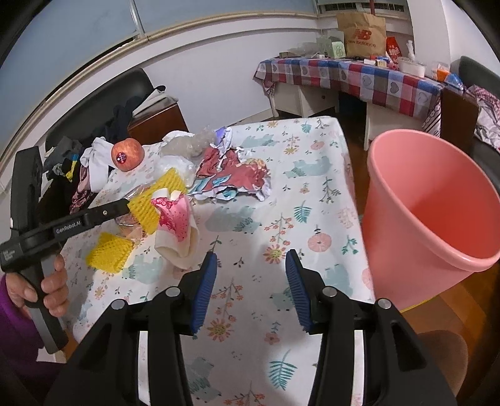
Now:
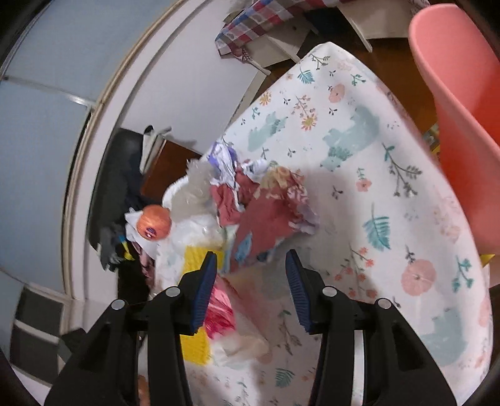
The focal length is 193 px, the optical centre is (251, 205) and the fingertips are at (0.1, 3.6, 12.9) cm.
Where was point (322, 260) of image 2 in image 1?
[260, 216]
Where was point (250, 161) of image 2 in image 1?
[242, 148]
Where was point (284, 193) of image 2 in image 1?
[258, 171]
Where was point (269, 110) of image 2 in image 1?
[270, 132]
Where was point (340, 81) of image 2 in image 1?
[324, 140]
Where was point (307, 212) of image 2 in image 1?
[264, 189]
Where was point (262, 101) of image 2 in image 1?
[269, 124]
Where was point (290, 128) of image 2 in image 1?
[277, 148]
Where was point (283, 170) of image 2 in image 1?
[262, 162]
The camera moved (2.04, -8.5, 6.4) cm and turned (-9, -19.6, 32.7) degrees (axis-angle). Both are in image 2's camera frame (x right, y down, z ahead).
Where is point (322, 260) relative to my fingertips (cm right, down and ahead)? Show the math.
Same point in image 1: (260, 216)
Lens distortion: small
Without the rotation = (260, 216) rotated by (9, 19.6, -32.7) degrees = (323, 160)
Shift in y = 160 - 260 = -100 px
Pixels from centre = 160 - 205 = -45 px
Depth = (focal length * move down - pixels from centre * move ahead) / shift = (193 * (-8.5) - (-45) * 6.4) / (-100) = (-1640.5 - (-288)) / (-100) = -1352.5 / (-100) = 13.5 cm
Right of the camera ~ 5.5 cm
Down from the camera ~ 4.1 cm
From the fingertips = (right, down, depth) - fingertips = (5.5, 4.1, 13.5) - (0.1, 3.6, 12.9) = (5.4, 0.5, 0.6) cm
Between the fingers? no
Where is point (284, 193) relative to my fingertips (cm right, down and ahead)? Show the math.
Same point in image 1: (258, 171)
Lens distortion: small
Without the rotation = (258, 171) rotated by (9, 19.6, -32.7) degrees = (294, 119)
Shift in y = 119 - 193 = -74 px
Pixels from centre = 119 - 205 = -86 px
Depth = (focal length * move down - pixels from centre * move ahead) / shift = (193 * (-8.5) - (-86) * 6.4) / (-74) = (-1640.5 - (-550.4)) / (-74) = -1090.1 / (-74) = 14.7 cm
Right of the camera = (x - centre x) * depth / focal length = (284 - 251) * 14.7 / 193 = 2.5 cm
Down from the camera = (y - centre y) * depth / focal length = (193 - 205) * 14.7 / 193 = -0.9 cm
From the fingertips = (right, down, depth) - fingertips = (2.5, -0.9, 14.7) - (0.1, 3.6, 12.9) = (2.4, -4.5, 1.8) cm
Between the fingers? no
